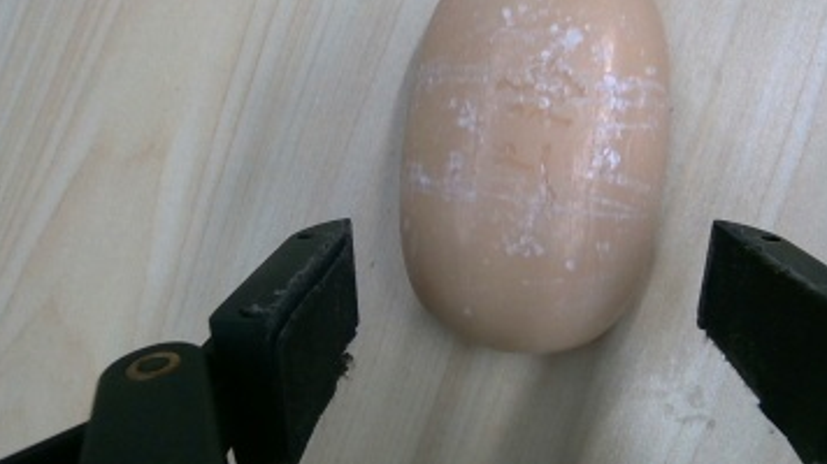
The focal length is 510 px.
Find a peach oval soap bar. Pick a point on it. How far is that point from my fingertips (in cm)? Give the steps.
Where the fingertips would meet: at (528, 254), depth ≈ 11.4 cm
Peach oval soap bar: at (530, 179), depth ≈ 10.3 cm
Ahead = object depth − fingertip depth = 10.3 − 11.4 = -1.1 cm
Right of the fingertips ≈ 0.0 cm
Down from the fingertips ≈ -1.6 cm
Total distance = √(ahead² + right² + down²) = √((-1.1)² + 0.0² + (-1.6)²) = 1.9 cm
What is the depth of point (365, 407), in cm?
13.2
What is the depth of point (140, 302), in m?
0.14
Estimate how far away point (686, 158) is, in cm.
12.7
